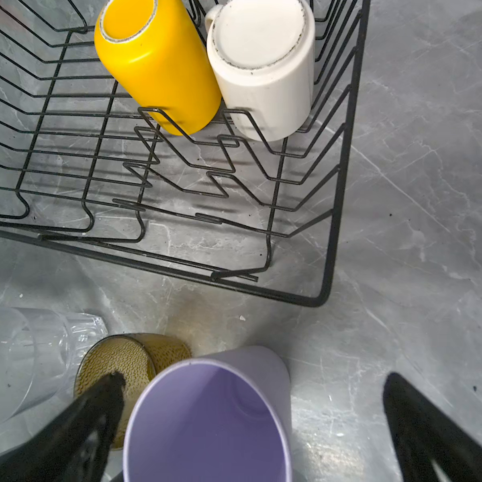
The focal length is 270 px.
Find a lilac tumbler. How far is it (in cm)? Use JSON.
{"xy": [208, 429], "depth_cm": 19.5}
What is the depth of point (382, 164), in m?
0.264
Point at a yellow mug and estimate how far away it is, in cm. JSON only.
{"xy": [152, 52], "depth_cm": 20.3}
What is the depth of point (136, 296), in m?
0.300
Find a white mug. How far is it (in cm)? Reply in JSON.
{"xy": [259, 32], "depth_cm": 19.7}
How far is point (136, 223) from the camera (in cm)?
31.9
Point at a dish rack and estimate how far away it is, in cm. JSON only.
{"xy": [31, 156], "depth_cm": 38.2}
